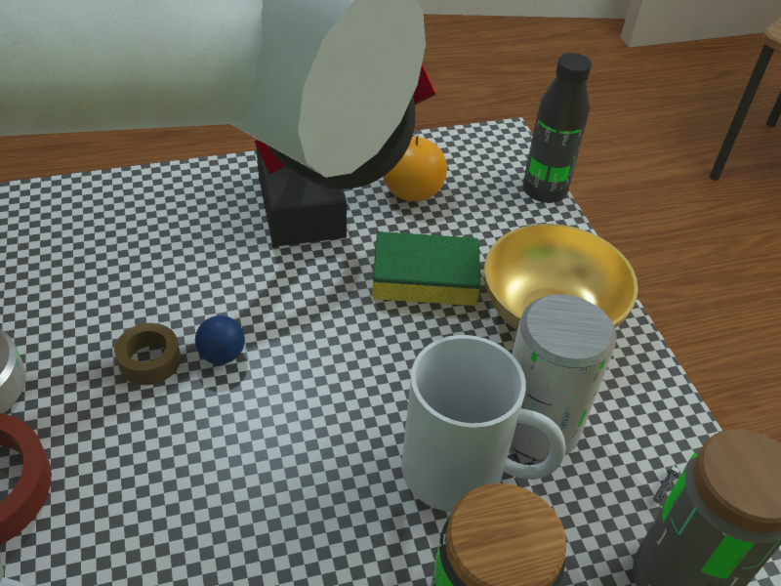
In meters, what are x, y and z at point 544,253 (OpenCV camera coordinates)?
(0.141, -0.036, 0.762)

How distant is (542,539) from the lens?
467 millimetres

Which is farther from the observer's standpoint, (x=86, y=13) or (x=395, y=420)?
(x=395, y=420)

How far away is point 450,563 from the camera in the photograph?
18.41 inches

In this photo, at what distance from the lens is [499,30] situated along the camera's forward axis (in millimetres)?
2953

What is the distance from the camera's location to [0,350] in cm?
63.9

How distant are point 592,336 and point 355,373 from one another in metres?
0.208

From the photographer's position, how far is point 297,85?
11.42 inches

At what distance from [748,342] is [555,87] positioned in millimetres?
1455

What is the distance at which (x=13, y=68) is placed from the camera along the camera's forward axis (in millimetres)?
246

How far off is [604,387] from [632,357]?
0.043 m

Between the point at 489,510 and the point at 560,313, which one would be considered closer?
the point at 489,510

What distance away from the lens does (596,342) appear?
1.832 feet

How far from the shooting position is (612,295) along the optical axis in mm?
732

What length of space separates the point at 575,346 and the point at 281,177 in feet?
1.136

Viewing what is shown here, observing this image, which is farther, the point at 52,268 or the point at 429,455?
the point at 52,268

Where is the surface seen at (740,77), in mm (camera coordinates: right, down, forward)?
(1184, -728, 2816)

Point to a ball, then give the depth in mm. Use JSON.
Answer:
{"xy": [220, 339], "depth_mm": 656}
